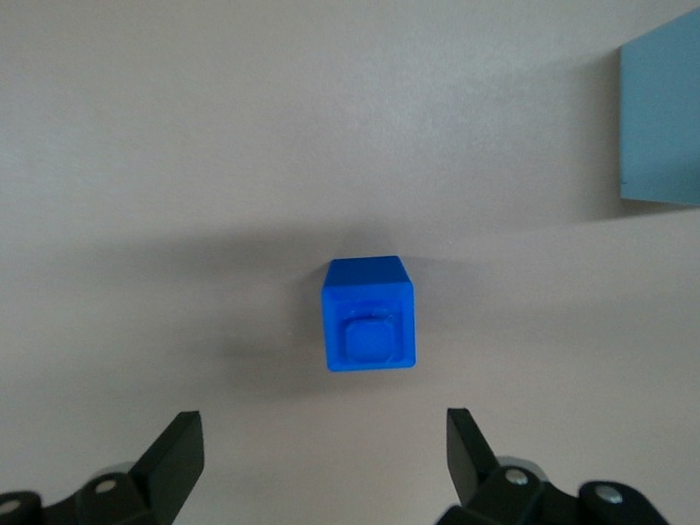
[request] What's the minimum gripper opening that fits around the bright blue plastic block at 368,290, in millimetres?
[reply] 45 millimetres.
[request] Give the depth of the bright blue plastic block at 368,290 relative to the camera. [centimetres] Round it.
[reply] 21 centimetres.
